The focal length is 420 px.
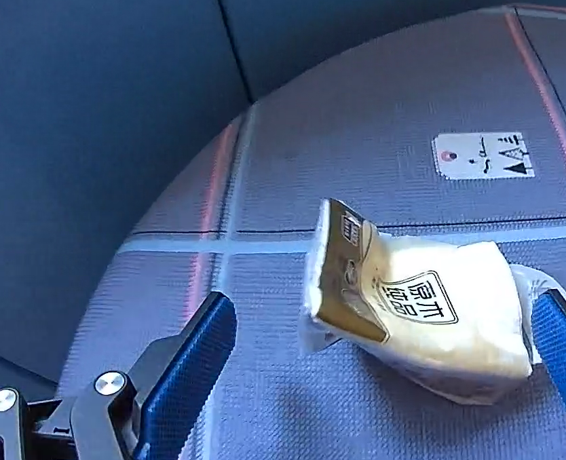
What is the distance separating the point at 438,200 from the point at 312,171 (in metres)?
0.056

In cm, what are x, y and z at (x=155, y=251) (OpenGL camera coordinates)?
(-5.6, -1.0, -17.7)

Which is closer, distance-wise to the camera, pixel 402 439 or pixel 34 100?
pixel 402 439

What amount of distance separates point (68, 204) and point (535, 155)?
0.289 m

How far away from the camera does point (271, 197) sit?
178 millimetres

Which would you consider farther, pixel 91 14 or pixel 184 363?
pixel 91 14

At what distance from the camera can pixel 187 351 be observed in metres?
0.093

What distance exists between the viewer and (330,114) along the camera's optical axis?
0.196 m

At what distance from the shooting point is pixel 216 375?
10.6cm

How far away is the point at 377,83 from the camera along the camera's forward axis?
0.202m

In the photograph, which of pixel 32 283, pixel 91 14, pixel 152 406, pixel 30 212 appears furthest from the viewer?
pixel 32 283

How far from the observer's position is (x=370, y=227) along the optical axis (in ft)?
0.440

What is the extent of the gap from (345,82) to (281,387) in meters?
0.151

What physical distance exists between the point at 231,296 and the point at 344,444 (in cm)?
6.8

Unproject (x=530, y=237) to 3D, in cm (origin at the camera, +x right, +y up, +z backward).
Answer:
(9.4, -0.4, -14.1)

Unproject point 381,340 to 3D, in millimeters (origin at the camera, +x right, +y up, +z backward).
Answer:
(23, -27, -96)

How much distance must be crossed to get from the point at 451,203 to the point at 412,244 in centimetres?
3.1

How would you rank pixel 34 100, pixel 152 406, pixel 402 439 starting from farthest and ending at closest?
1. pixel 34 100
2. pixel 402 439
3. pixel 152 406

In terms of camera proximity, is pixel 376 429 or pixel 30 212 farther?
pixel 30 212

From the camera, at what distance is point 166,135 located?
26.5 centimetres

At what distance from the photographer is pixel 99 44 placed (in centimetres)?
20.2

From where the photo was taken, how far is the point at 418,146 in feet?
0.575

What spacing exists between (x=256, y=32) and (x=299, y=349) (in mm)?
189
